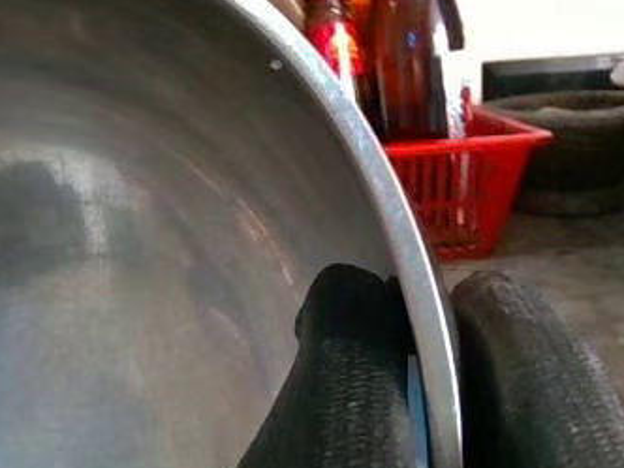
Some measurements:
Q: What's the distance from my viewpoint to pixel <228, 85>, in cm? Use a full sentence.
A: The depth of pixel <228, 85> is 11.1 centimetres.
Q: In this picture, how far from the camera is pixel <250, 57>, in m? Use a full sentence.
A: From the viewpoint of this photo, pixel <250, 57> is 0.101 metres away.
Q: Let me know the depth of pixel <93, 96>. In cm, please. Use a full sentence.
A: The camera sees pixel <93, 96> at a depth of 12.8 centimetres.
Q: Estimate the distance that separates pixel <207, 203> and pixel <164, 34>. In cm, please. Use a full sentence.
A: The 3D distance between pixel <207, 203> and pixel <164, 34> comes to 2.8 centimetres.
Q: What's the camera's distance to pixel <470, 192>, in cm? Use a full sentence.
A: Along the camera's viewing axis, pixel <470, 192> is 49.7 centimetres out.
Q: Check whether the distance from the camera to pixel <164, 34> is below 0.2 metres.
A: Yes.
